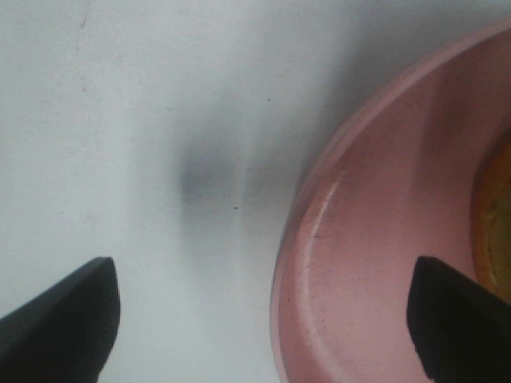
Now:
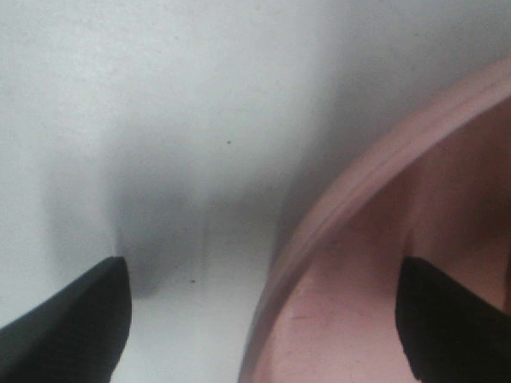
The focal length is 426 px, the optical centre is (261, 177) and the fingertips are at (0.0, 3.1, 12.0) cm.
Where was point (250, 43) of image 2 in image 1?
[287, 28]
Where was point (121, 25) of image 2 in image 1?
[202, 13]
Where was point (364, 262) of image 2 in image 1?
[364, 191]
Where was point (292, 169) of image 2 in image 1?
[313, 121]
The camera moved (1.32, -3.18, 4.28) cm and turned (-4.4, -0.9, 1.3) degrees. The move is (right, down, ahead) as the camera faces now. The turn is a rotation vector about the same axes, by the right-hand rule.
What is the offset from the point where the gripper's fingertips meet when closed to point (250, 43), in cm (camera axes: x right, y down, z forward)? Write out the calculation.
In image 1: (287, 28)
Lens distortion: small
Corrected for the turn = (287, 28) rotated by (4.4, 0.9, -1.3) degrees = (291, -11)
Parallax in y = -11 - 43 = -54 px
Pixels from centre = -11 - 177 = -188 px
Depth = (focal length * move down - pixels from centre * move ahead) / parallax = (426 * (-3.18) - (-188) * 4.28) / (-54) = (-1354.68 - (-804.64)) / (-54) = -550.04 / (-54) = 10.2 cm
Right of the camera = (x - centre x) * depth / focal length = (250 - 261) * 10.2 / 426 = -0.3 cm
Down from the camera = (y - centre y) * depth / focal length = (43 - 177) * 10.2 / 426 = -3.2 cm
From the fingertips = (right, down, depth) - fingertips = (-0.3, -3.2, 10.2) - (0.0, 3.1, 12.0) = (-0.3, -6.3, -1.8) cm
If I closed now, would that point be between the fingertips? no
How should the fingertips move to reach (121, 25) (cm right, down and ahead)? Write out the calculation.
In image 1: (202, 13)
Lens distortion: small
Corrected for the turn = (202, 13) rotated by (4.4, 0.9, -1.3) degrees = (203, -24)
Parallax in x = 203 - 121 = 82 px
Pixels from centre = 203 - 261 = -58 px
Depth = (focal length * move right - pixels from centre * move ahead) / parallax = (426 * 1.32 - (-58) * 4.28) / 82 = (562.32 - (-248.24)) / 82 = 810.56 / 82 = 9.9 cm
Right of the camera = (x - centre x) * depth / focal length = (121 - 261) * 9.9 / 426 = -3.3 cm
Down from the camera = (y - centre y) * depth / focal length = (25 - 177) * 9.9 / 426 = -3.5 cm
From the fingertips = (right, down, depth) - fingertips = (-3.3, -3.5, 9.9) - (0.0, 3.1, 12.0) = (-3.3, -6.6, -2.1) cm
If I closed now, would that point be between the fingertips? no
